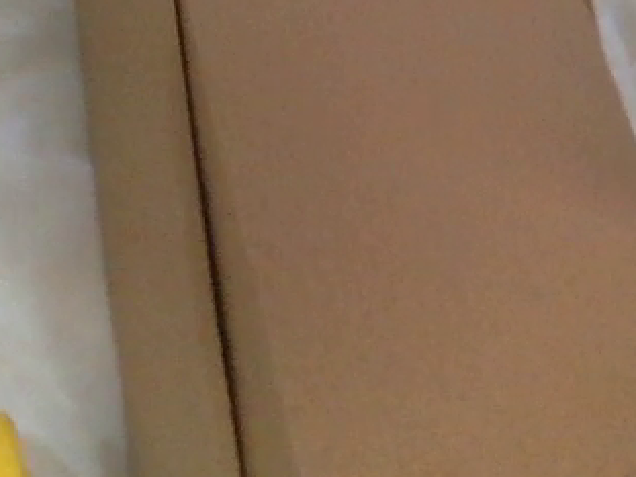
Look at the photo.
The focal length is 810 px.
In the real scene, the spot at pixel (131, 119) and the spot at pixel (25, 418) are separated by 74 mm, point to point.
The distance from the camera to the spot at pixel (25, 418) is 196 mm.
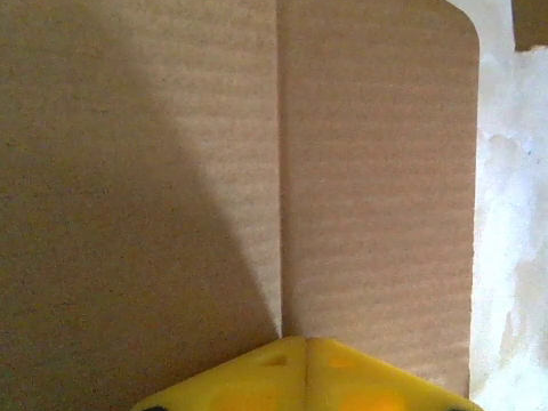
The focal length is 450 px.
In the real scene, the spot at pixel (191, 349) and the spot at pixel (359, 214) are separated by 47 mm, point to point.
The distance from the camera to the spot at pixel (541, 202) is 164 mm.
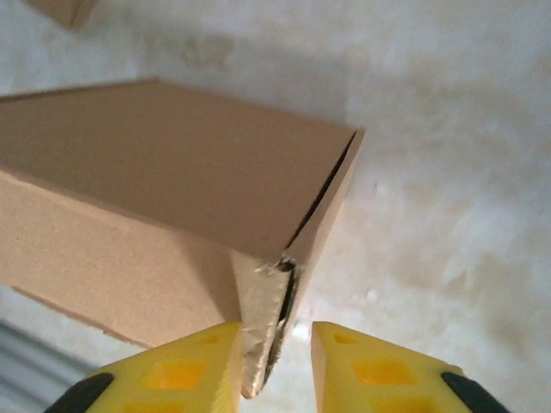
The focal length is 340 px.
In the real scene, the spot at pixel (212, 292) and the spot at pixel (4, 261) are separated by 84 mm, point to point.
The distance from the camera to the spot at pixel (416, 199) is 221 mm.
